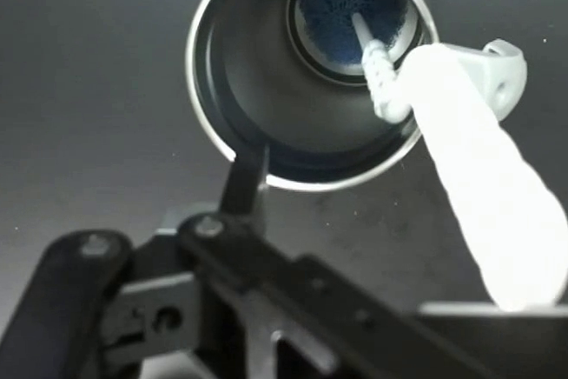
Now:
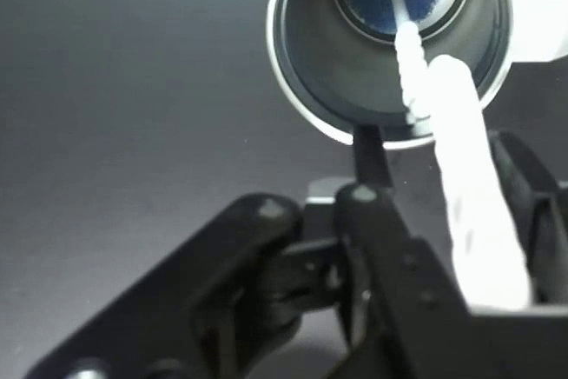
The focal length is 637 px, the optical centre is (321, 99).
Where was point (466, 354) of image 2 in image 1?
on the gripper
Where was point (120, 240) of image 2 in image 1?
[25, 235]
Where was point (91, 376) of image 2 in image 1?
on the gripper
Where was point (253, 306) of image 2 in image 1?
on the gripper
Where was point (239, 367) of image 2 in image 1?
on the gripper
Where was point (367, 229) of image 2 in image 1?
on the gripper
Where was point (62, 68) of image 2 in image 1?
out of view
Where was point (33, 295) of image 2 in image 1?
out of view
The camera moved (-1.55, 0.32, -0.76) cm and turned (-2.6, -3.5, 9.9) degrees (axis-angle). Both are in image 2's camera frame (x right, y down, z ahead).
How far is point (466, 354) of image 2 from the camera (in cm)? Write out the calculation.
In image 1: it moves with the camera, so can't triangulate
Estimated depth ≈ 7.6 cm
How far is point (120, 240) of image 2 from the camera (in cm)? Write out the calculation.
In image 1: (25, 235)
Lens distortion: small
With the camera's turn undone = (25, 235) rotated by (2.6, 3.5, -9.9) degrees = (98, 246)
Disparity in x = 98 - 120 = -22 px
Pixels from centre = 98 - 321 = -223 px
Depth = (focal length · move right - pixels from centre · move ahead) / disparity = (637 · (-1.55) - (-223) · (-0.76)) / (-22) = (-987.35 - 169.48) / (-22) = -1156.83 / (-22) = 52.6 cm
